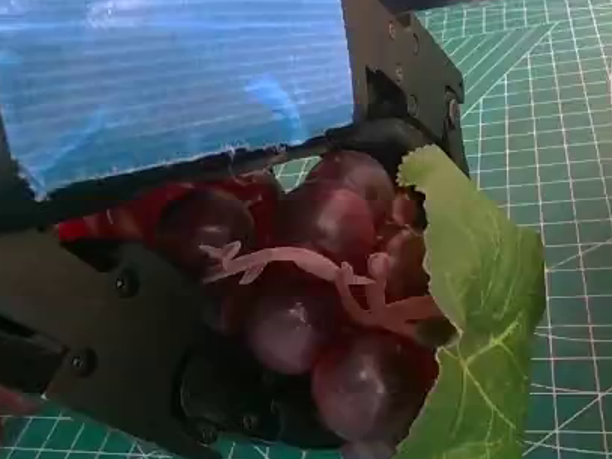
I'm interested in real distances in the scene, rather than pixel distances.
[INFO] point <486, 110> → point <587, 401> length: 14 centimeters
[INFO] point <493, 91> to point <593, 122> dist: 5 centimeters
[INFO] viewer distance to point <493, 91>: 24 centimeters
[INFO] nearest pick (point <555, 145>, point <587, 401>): point <587, 401>
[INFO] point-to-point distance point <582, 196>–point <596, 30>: 12 centimeters
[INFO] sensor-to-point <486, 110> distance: 23 centimeters
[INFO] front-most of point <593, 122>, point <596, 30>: point <593, 122>
